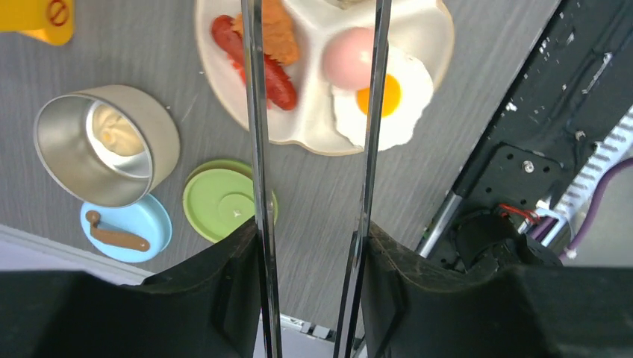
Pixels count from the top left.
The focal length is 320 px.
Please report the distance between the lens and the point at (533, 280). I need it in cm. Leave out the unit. 3.4
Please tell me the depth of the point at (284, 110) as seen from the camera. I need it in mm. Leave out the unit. 294
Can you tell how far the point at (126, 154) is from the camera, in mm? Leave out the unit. 332
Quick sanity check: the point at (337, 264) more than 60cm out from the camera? nope
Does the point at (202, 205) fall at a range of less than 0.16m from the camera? nope
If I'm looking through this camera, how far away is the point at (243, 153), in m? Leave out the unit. 0.357
